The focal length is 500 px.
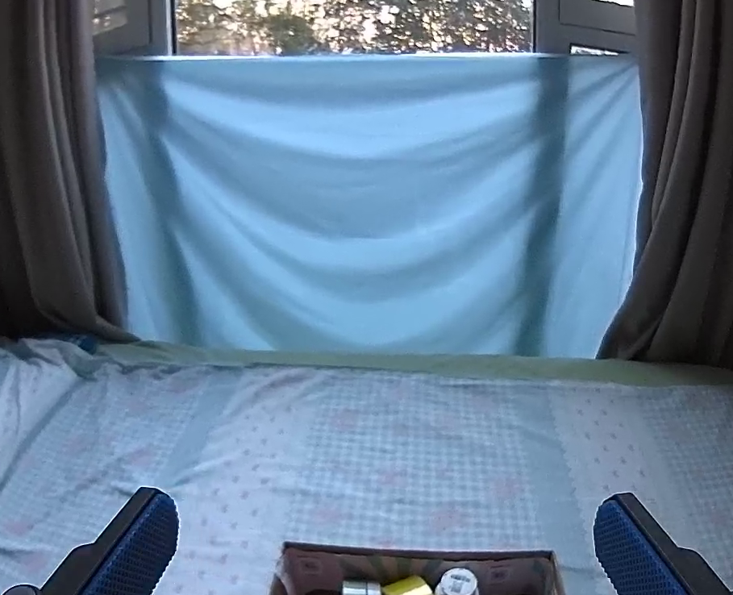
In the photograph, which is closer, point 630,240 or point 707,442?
point 707,442

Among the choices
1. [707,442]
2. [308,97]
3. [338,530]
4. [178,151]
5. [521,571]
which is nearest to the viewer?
[521,571]

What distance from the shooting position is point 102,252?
3.600 feet

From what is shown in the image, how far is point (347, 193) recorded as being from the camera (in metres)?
1.092

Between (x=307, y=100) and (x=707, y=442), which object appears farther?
(x=307, y=100)

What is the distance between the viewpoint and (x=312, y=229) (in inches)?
44.67

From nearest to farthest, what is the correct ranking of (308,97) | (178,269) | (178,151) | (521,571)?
(521,571)
(308,97)
(178,151)
(178,269)

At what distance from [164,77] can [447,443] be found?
1003 mm

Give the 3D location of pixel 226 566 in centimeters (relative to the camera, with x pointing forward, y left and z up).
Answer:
(55.8, 18.7, -34.2)

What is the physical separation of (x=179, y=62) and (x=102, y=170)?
1.006 ft

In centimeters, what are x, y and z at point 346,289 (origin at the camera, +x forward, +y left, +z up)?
(118.5, 4.8, 1.9)

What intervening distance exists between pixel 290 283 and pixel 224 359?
28.1 cm

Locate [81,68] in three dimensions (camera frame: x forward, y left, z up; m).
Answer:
(0.875, 0.622, 0.517)

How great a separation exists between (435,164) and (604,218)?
406mm

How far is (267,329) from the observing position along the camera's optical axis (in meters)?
1.258

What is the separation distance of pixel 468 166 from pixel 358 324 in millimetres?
462

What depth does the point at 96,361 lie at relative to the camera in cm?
97.3

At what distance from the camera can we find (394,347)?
1.229 m

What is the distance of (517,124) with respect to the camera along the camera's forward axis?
985 mm

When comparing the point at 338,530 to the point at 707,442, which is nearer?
the point at 338,530

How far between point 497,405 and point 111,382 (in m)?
0.769

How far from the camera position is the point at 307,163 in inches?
42.29

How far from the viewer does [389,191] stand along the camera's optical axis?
3.542 feet
